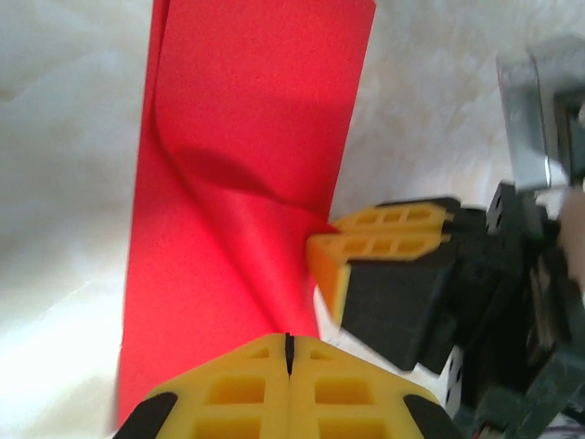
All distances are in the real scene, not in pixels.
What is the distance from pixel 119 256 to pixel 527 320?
0.450ft

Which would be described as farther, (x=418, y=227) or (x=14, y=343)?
(x=418, y=227)

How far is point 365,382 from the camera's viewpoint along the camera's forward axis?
0.228 feet

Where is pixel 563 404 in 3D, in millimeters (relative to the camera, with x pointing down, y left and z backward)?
(53, -78, -105)

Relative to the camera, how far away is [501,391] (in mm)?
112

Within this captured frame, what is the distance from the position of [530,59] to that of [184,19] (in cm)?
10.7

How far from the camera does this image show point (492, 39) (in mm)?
272

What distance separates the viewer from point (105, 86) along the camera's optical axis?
111 mm

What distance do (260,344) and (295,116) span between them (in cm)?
10.9

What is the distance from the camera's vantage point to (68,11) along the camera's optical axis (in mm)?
102

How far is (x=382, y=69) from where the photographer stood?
0.196 metres

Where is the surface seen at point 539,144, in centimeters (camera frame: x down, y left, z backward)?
(-2.2, -7.1, -10.6)

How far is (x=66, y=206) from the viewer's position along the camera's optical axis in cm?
11.0

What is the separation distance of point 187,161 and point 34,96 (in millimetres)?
49

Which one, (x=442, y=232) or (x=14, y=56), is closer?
(x=14, y=56)

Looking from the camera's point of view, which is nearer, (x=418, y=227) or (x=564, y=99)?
(x=564, y=99)

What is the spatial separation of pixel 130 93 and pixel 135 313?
76 millimetres

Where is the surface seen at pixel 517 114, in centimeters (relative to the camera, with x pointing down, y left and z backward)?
(-3.0, -6.5, -10.5)

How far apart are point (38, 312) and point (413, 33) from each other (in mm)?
222

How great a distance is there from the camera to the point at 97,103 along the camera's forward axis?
0.363ft

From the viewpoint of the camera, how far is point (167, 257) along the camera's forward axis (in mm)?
135

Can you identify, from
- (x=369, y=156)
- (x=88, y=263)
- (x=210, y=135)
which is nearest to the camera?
(x=88, y=263)

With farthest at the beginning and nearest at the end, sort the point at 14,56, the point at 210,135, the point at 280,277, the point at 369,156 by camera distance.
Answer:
1. the point at 369,156
2. the point at 280,277
3. the point at 210,135
4. the point at 14,56
